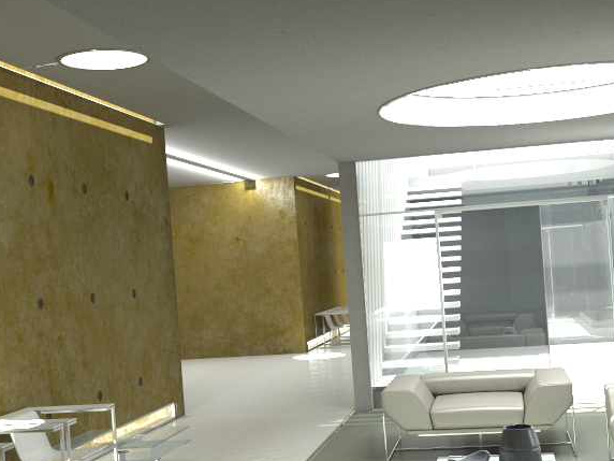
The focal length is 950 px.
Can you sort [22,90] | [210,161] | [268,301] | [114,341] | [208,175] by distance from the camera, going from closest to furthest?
[22,90], [114,341], [210,161], [208,175], [268,301]

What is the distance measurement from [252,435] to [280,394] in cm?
286

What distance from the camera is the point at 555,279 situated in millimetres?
9847

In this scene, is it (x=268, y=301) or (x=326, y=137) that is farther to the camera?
(x=268, y=301)

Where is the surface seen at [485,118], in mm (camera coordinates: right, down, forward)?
(1526, -951, 8140)

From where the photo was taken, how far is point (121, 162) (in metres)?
9.71

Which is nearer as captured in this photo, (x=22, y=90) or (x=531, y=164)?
(x=22, y=90)

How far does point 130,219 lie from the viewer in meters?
9.80

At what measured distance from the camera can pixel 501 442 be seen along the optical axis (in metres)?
5.82

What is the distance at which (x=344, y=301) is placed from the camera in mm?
22312

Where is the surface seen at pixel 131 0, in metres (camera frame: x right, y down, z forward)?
(-0.70, -0.91, 3.86)

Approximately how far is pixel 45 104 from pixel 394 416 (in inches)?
154

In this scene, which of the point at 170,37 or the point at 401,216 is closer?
the point at 170,37

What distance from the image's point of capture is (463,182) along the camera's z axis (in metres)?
10.1

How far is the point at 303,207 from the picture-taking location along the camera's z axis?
18479mm

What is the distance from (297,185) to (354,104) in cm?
1147

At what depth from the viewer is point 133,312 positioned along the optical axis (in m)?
9.67

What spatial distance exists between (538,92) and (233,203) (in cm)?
1046

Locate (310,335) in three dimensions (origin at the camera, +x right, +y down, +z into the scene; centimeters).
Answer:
(7, 202, 1823)

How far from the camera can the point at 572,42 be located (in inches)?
203

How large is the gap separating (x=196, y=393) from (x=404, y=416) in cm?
585

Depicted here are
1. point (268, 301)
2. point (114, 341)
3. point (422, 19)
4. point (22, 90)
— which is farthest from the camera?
point (268, 301)

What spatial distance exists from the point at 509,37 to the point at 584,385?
579cm
